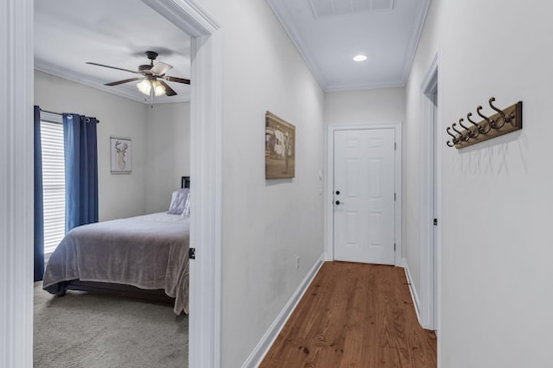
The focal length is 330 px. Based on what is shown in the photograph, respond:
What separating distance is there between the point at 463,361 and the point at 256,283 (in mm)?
1249

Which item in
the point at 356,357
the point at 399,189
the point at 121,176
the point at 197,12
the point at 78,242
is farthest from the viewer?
the point at 121,176

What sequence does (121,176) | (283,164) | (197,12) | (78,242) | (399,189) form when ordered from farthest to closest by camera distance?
(121,176), (399,189), (78,242), (283,164), (197,12)

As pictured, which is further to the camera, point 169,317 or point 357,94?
point 357,94

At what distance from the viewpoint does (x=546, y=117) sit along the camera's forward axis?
746mm

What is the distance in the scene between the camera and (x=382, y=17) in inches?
110

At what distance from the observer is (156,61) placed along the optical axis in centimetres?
410

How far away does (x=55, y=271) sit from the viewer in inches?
136

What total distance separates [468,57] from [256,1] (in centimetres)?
145

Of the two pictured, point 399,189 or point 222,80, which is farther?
point 399,189

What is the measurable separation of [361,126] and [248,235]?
310 cm

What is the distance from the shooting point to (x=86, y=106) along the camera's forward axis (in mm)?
4784

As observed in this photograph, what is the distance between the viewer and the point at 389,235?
15.0ft

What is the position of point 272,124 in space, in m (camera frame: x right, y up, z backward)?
(-0.03, 0.45, -2.49)

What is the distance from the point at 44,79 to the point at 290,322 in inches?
163

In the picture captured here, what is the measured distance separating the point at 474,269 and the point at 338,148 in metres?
3.58

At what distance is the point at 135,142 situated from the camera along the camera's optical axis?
223 inches

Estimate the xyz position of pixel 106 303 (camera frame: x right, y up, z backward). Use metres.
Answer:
(-1.71, -1.21, -3.35)

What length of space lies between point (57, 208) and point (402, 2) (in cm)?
474

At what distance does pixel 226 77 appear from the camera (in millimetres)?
1796

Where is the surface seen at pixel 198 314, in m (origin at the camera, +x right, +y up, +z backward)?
(-0.38, -0.63, -1.60)

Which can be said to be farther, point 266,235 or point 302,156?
point 302,156

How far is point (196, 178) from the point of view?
64.1 inches
